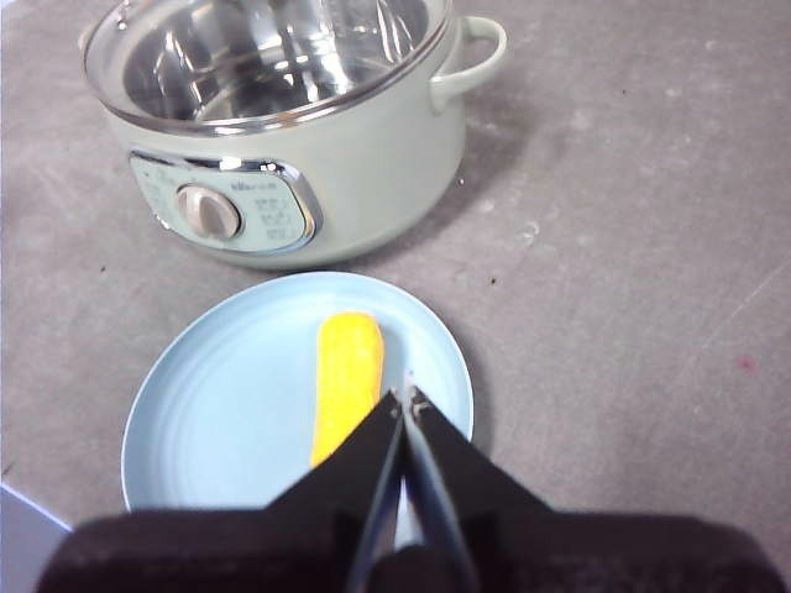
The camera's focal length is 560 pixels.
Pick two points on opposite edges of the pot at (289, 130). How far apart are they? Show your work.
Physical size ≈ 22.2 cm
Edge pixels: (116, 134), (464, 134)
Apparent size = 464 - 116 = 348 px
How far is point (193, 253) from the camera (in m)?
0.435
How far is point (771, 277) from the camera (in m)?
0.359
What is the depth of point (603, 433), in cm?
31.4
